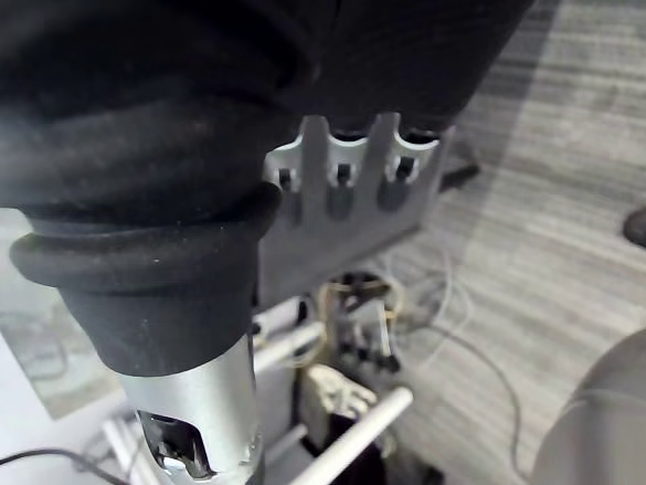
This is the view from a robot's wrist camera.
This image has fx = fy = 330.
Query: Is the distance from the camera to the spot at [440, 294] smaller than the distance from the camera to the spot at [181, 27]? Return a boolean.
Result: false
Query: How far is the spot at [600, 228] from where the picture was taken? I need it in cm. Digits only.
Result: 56.4
Query: For the log: distance between the spot at [440, 294] and the spot at [610, 111]? I need it in cm. Digits only.
Result: 46.9
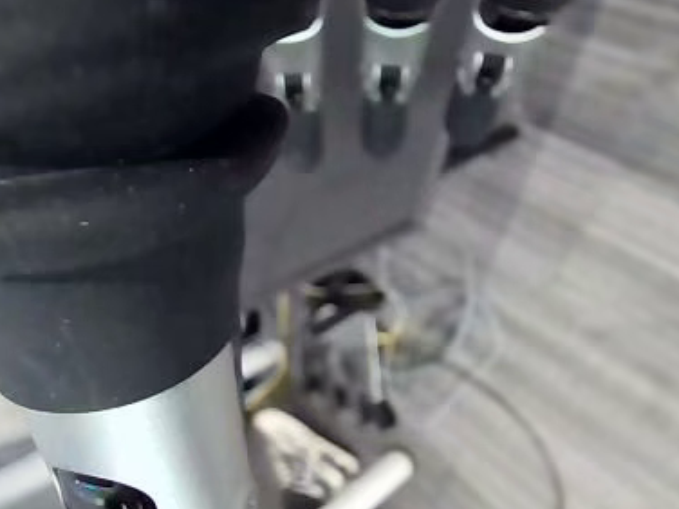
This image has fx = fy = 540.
Query: Is the distance from the camera to the spot at [591, 44] smaller than the distance from the camera to the spot at [98, 349]? Return a boolean.
Result: false
Query: How far is the spot at [602, 55] from where the picture was taken? I need it in cm. Digits only.
Result: 58.9
Query: For the log: distance between the spot at [98, 349] and the spot at [591, 44]? I need it in cm. Digits only.
Result: 66.1
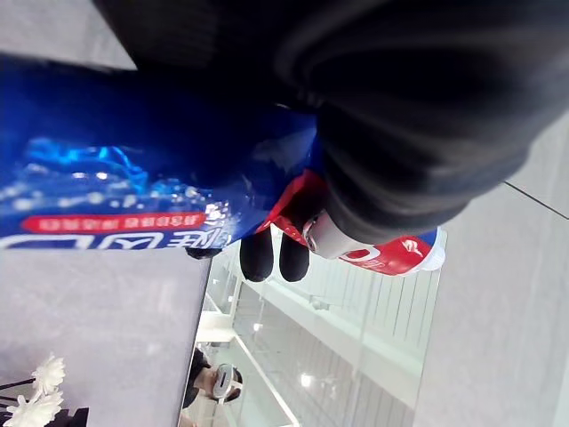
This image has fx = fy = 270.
Query: Is the distance from the camera to the spot at [330, 180] smaller than the distance from the camera to the spot at [14, 36]? Return a boolean.
Result: true
Query: How far is the spot at [124, 71] from where the picture was taken? I need it in cm. Digits only.
Result: 6.7
Query: For the log: distance between the spot at [14, 36] and the spot at [124, 71]? I need it in cm. Digits only.
Result: 36.4
